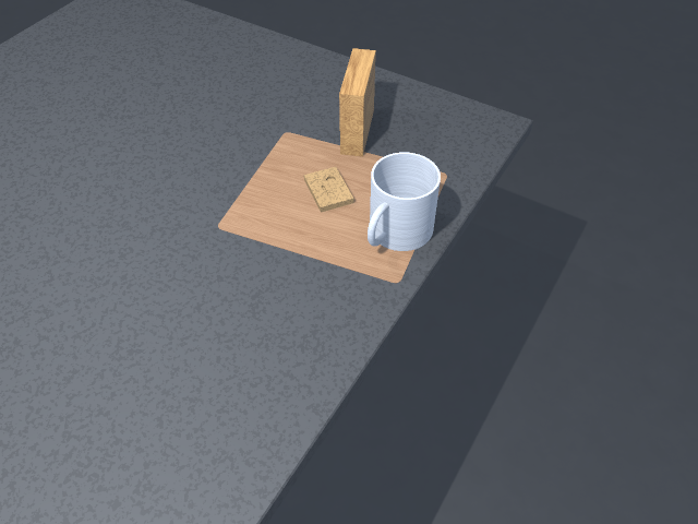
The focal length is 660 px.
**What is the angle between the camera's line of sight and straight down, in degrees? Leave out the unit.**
40

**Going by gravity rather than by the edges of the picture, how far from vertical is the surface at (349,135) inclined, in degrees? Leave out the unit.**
0

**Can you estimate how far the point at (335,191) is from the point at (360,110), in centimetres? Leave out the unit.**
12.2

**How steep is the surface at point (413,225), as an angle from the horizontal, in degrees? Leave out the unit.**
90

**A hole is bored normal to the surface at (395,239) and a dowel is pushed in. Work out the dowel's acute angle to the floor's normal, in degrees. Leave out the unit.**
90

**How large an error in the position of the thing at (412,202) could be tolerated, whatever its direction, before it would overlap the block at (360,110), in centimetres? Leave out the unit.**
11.2

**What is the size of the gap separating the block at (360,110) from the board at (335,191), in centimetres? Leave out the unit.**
3.9

